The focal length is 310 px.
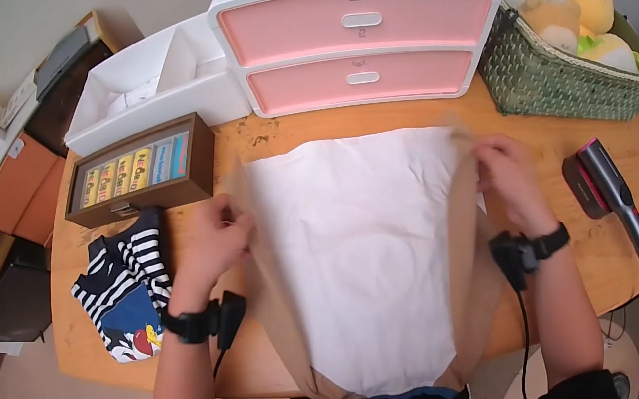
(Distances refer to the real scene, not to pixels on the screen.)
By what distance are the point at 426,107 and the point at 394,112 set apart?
0.192ft

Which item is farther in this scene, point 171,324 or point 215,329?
point 215,329

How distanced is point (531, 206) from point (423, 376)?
0.834ft

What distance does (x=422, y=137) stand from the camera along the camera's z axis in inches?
17.14

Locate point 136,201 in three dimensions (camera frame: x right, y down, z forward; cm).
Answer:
(-28.5, -0.2, 41.2)

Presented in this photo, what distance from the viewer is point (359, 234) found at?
39.6 cm

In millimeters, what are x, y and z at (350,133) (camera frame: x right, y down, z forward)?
(47, -101, 455)

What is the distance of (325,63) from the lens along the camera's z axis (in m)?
0.40

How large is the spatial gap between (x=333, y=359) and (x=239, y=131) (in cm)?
37.9

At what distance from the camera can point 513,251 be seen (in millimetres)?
278

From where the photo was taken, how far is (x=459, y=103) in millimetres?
465

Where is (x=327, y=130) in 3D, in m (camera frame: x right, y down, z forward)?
(0.012, -0.106, 0.462)

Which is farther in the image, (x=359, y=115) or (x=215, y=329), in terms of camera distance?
(x=359, y=115)

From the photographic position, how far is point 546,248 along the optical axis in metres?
0.26

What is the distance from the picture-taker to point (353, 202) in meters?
0.41

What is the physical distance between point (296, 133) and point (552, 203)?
0.43m

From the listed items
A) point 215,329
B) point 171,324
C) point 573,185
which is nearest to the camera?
point 171,324

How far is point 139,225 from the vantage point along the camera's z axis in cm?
42.3

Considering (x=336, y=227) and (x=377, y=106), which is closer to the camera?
(x=336, y=227)

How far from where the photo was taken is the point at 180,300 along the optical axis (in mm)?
276

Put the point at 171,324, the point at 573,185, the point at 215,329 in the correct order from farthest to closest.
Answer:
the point at 573,185, the point at 215,329, the point at 171,324

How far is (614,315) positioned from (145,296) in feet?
5.42

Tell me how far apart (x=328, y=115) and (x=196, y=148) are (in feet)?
0.70
